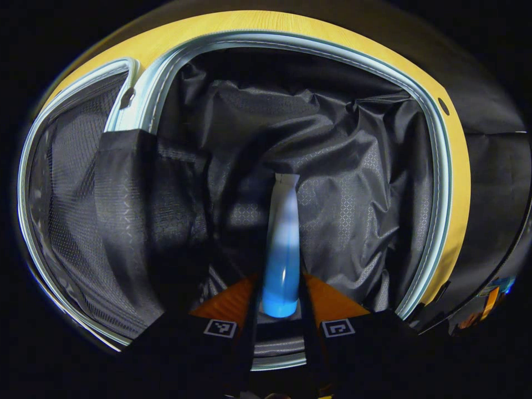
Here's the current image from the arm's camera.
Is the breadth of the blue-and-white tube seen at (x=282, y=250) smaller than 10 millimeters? No
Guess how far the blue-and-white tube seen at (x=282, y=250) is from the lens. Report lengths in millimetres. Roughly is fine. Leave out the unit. 115
